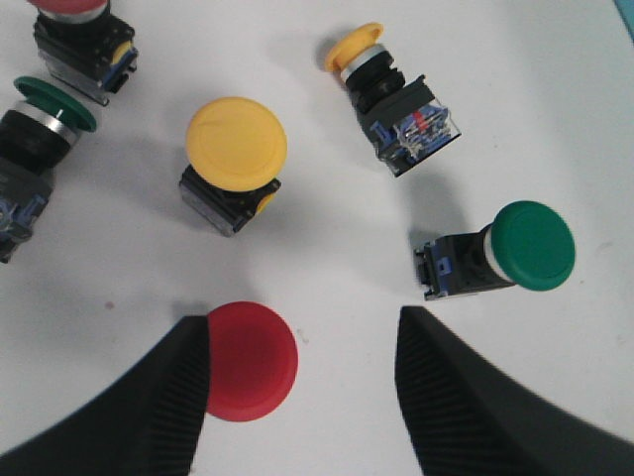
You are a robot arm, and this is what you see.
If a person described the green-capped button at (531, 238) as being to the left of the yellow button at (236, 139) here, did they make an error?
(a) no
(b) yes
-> b
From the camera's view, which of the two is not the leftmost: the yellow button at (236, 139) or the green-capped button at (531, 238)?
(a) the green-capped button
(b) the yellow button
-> a
